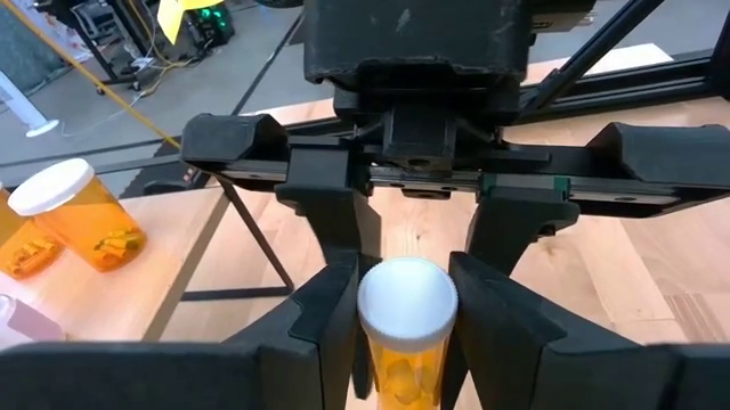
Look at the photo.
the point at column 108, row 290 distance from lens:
236 mm
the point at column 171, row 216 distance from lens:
280 mm
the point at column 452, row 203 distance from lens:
431 mm
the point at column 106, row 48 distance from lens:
3707 mm
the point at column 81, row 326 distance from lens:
219 mm
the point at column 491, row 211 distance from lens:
121 mm
